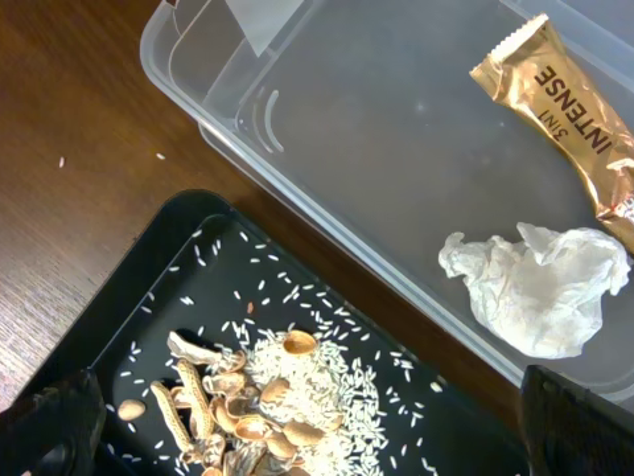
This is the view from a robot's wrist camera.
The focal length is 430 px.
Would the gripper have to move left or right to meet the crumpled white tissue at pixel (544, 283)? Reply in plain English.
Aligning the TCP with the crumpled white tissue at pixel (544, 283) requires a shift to the right.
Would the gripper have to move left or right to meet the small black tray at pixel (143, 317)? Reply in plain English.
Aligning the TCP with the small black tray at pixel (143, 317) requires a shift to the left.
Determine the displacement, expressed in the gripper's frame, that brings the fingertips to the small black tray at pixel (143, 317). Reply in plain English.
Measured from the fingertips in the tool frame, the small black tray at pixel (143, 317) lies 4.3 inches to the left, 3.7 inches down and 6.1 inches forward.
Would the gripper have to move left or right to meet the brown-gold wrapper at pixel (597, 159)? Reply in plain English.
Aligning the TCP with the brown-gold wrapper at pixel (597, 159) requires a shift to the right.
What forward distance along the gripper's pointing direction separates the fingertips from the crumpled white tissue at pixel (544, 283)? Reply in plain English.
The approach depth from the fingertips to the crumpled white tissue at pixel (544, 283) is about 4.0 inches.
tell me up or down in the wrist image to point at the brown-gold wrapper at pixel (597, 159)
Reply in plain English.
The gripper, to aim squarely at the brown-gold wrapper at pixel (597, 159), must move in the image up.
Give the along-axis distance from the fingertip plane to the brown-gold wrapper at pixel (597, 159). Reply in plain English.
Depth-wise, along the approach, the brown-gold wrapper at pixel (597, 159) lies in front of the fingers by 5.9 inches.
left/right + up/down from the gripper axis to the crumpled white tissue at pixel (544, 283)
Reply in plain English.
To line the gripper up with the crumpled white tissue at pixel (544, 283) in its own frame, it should move 4.3 inches to the right and 1.4 inches down.
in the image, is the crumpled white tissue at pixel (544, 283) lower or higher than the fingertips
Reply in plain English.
The crumpled white tissue at pixel (544, 283) is higher in the image.
